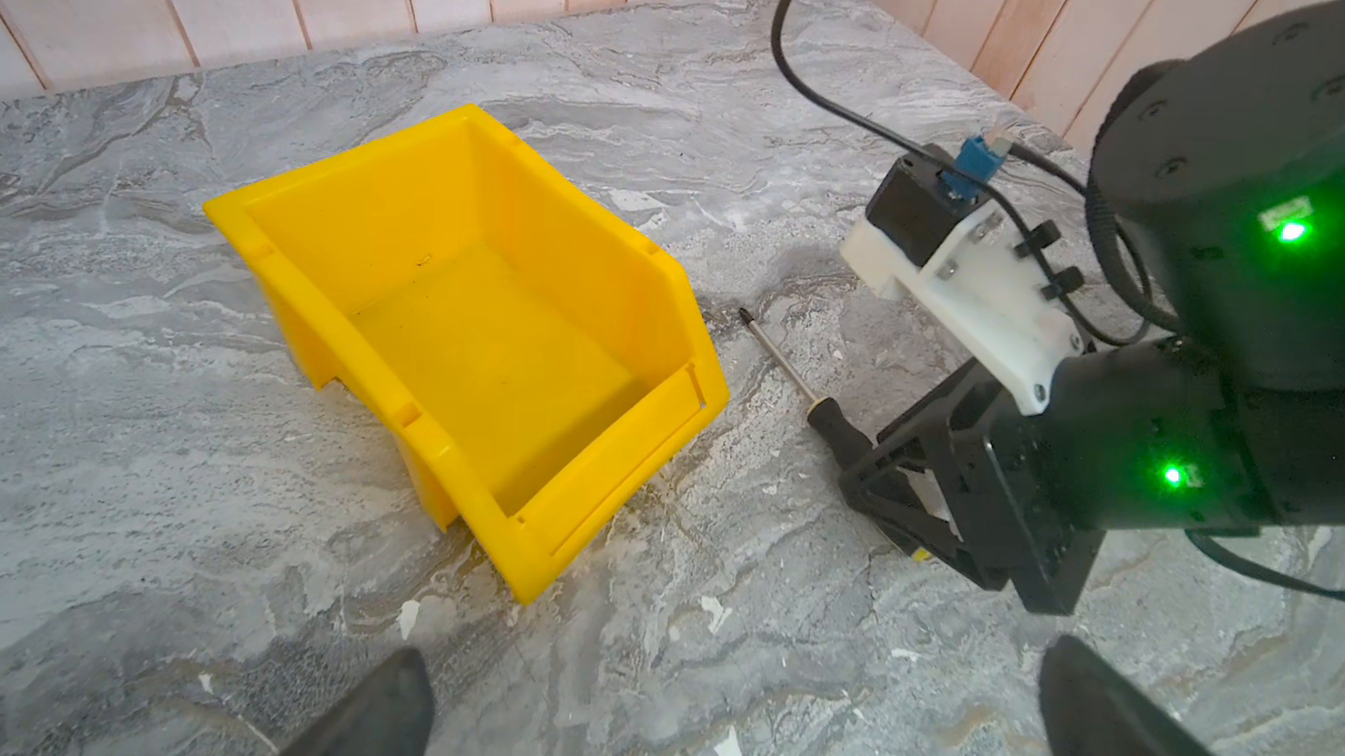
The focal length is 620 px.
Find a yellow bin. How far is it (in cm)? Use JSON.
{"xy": [463, 288], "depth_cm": 32.9}
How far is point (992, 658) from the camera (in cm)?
27.0
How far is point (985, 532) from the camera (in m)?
0.21
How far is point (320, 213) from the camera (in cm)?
26.1
